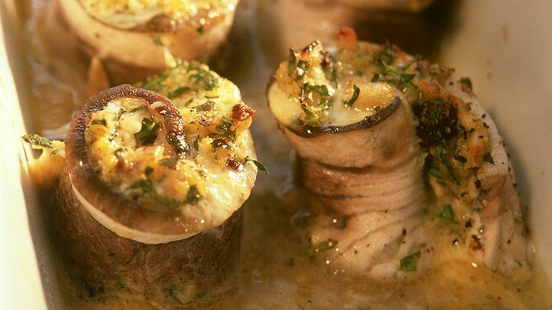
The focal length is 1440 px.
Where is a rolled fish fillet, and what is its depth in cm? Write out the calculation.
Position in the image: (396, 160)
Endpoints: (288, 56), (513, 270)
Size in pixels = sqrt((513 - 288)^2 + (270 - 56)^2) = 311 px
True size: about 7.0 cm
Depth = focal length * true size / size in pixels = 1440 * 7.0 / 311 = 32.4 cm
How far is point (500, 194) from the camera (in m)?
0.321
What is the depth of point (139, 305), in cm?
31.6
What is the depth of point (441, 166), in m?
0.326
